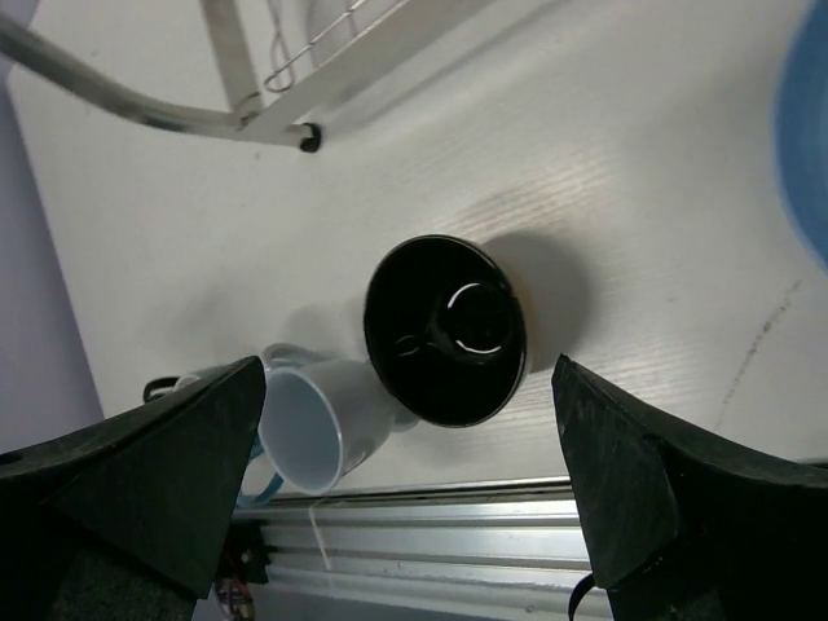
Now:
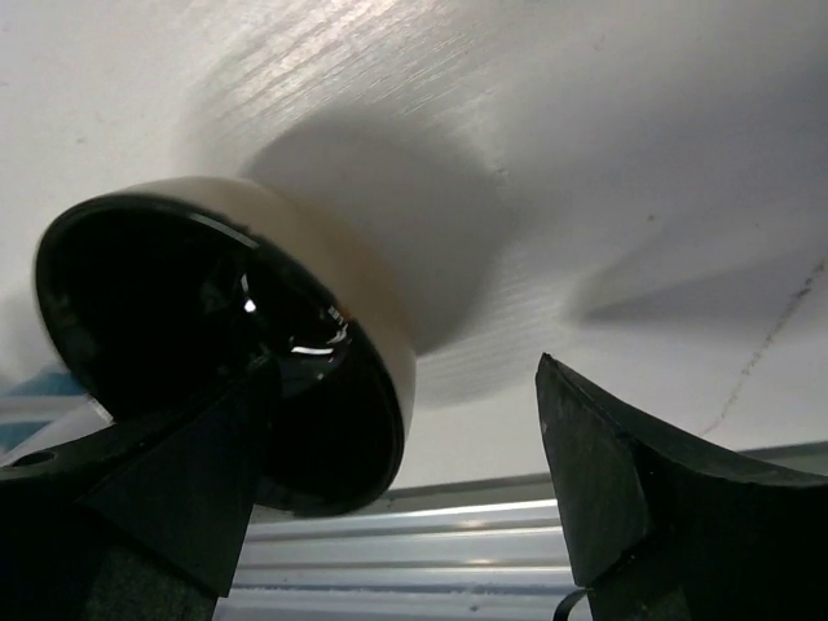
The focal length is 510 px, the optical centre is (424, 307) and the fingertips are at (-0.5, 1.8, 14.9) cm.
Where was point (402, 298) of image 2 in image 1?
[535, 329]
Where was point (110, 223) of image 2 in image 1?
[422, 248]
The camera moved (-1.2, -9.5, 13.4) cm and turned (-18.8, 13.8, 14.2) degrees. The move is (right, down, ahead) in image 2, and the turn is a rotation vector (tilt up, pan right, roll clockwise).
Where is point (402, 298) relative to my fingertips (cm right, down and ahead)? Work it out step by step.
In image 1: (535, 329)
Lens distortion: small
With the camera's turn undone = (535, 329) rotated by (18.8, -13.8, -14.2) degrees = (394, 146)
Parallax in y = 146 - 298 = -152 px
Pixels from centre = 146 - 307 = -161 px
Depth = (focal length × move down - pixels from centre × move ahead) / parallax = (510 × (-9.5) - (-161) × 13.4) / (-152) = (-4845 - (-2157.4)) / (-152) = -2687.6 / (-152) = 17.7 cm
Right of the camera = (x - centre x) × depth / focal length = (402 - 424) × 17.7 / 510 = -0.8 cm
Down from the camera = (y - centre y) × depth / focal length = (298 - 307) × 17.7 / 510 = -0.3 cm
From the fingertips = (right, down, depth) - fingertips = (-0.8, -0.3, 17.7) - (-0.5, 1.8, 14.9) = (-0.3, -2.1, 2.8) cm
Would the fingertips close on that exact spot? no
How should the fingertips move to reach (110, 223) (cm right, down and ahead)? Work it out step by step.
In image 1: (422, 248)
Lens distortion: small
With the camera's turn undone = (422, 248) rotated by (18.8, -13.8, -14.2) degrees = (251, 80)
Parallax in y = 80 - 223 = -143 px
Pixels from centre = 80 - 307 = -227 px
Depth = (focal length × move down - pixels from centre × move ahead) / parallax = (510 × (-9.5) - (-227) × 13.4) / (-143) = (-4845 - (-3041.8)) / (-143) = -1803.2 / (-143) = 12.6 cm
Right of the camera = (x - centre x) × depth / focal length = (110 - 424) × 12.6 / 510 = -7.8 cm
Down from the camera = (y - centre y) × depth / focal length = (223 - 307) × 12.6 / 510 = -2.1 cm
From the fingertips = (right, down, depth) - fingertips = (-7.8, -2.1, 12.6) - (-0.5, 1.8, 14.9) = (-7.3, -3.9, -2.3) cm
Would the fingertips close on that exact spot? no
